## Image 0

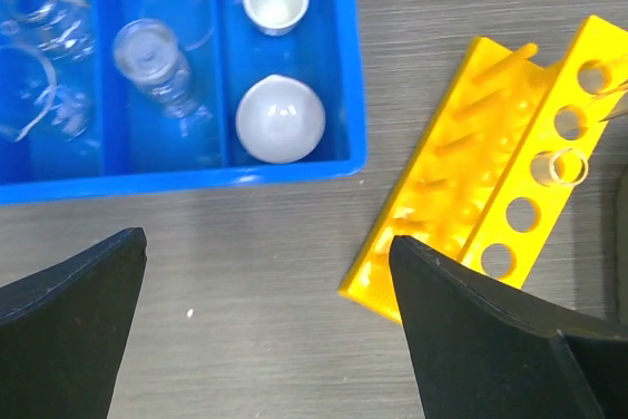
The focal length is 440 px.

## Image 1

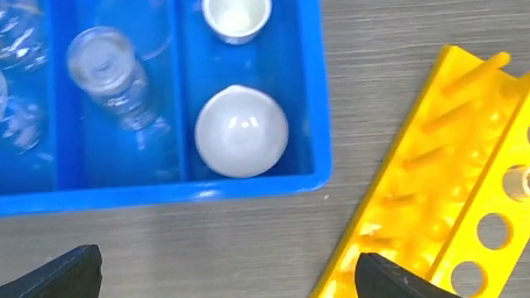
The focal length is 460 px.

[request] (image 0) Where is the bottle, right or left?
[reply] Left.
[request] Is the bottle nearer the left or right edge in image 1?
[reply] Left.
